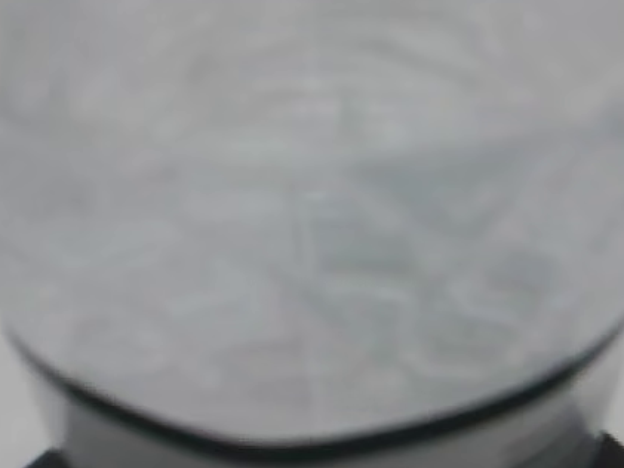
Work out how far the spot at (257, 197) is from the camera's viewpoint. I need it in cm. About 27.8 centimeters
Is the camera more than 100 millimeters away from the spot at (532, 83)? Yes
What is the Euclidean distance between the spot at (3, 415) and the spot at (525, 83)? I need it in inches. About 9.5 inches
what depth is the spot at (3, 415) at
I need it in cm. About 24.5 centimeters
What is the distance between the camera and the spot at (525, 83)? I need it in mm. About 313 millimeters
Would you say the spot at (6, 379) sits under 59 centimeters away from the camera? Yes
